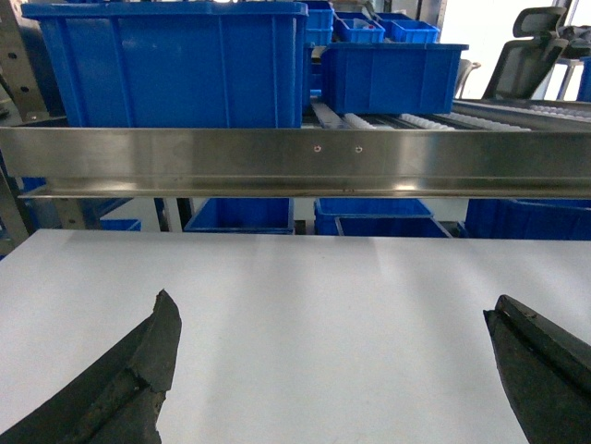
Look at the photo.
Of the point at (x=112, y=303) and the point at (x=485, y=117), the one sitting further away is the point at (x=485, y=117).
Of the point at (x=17, y=19) and the point at (x=66, y=35), the one sitting further away is the point at (x=17, y=19).
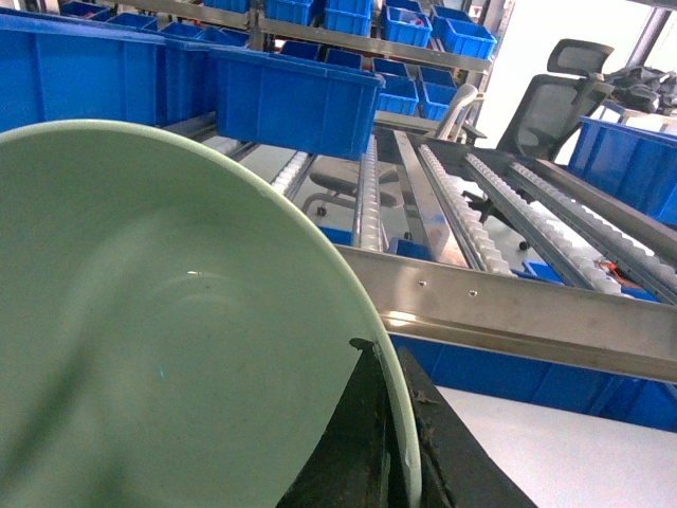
Of the point at (x=206, y=79) and the point at (x=166, y=206), the one sitting further away is the point at (x=206, y=79).
Of the point at (x=284, y=351) and the point at (x=90, y=132), the one sitting further away is the point at (x=284, y=351).
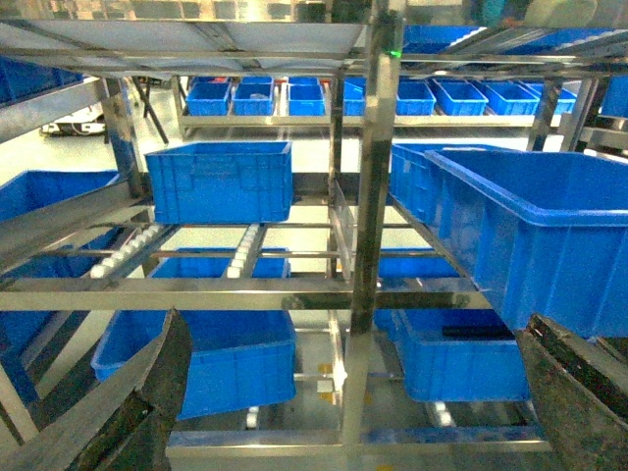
Of the point at (x=535, y=336) and the point at (x=371, y=63), the one sitting further away is the point at (x=371, y=63).
Of the point at (x=212, y=376) and the point at (x=2, y=46), the one sitting further away is the point at (x=212, y=376).
